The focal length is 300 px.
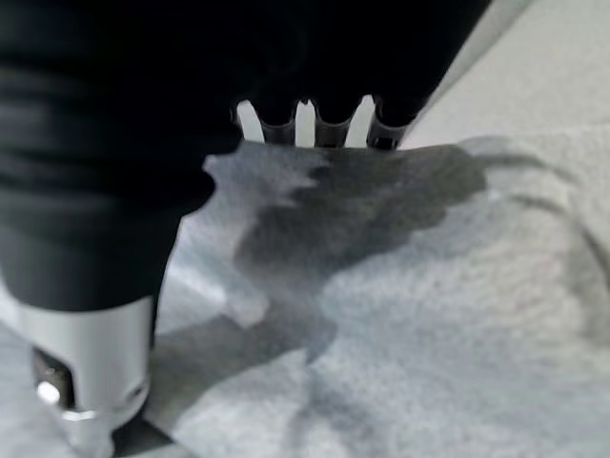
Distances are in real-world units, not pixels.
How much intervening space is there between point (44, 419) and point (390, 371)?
8.9 centimetres

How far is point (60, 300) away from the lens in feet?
0.151

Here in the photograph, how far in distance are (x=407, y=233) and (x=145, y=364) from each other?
0.256 feet

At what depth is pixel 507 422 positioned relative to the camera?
7.5 cm

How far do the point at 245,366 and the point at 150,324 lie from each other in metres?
0.038

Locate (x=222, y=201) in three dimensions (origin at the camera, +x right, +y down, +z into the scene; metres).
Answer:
(-0.023, -0.014, 0.102)

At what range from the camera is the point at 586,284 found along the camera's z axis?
3.20 inches

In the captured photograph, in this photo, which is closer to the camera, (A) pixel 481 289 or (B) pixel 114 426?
(B) pixel 114 426

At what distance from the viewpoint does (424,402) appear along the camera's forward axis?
7.9cm

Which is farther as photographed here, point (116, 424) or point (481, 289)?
point (481, 289)

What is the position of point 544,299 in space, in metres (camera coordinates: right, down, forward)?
(0.069, 0.015, 0.082)

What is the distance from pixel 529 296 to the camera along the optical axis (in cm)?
8.2

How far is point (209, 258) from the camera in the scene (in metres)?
0.100

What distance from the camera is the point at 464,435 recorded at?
7.5 centimetres

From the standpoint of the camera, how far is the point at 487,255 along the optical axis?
0.087 meters

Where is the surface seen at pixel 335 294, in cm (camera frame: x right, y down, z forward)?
(1.4, 1.6, 9.2)

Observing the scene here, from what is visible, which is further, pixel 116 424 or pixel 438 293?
pixel 438 293

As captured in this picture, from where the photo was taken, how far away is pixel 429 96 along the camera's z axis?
0.261 feet

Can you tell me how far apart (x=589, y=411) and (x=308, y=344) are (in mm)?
71

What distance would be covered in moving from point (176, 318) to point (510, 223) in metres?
0.105

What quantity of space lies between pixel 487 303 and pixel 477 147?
0.171 feet
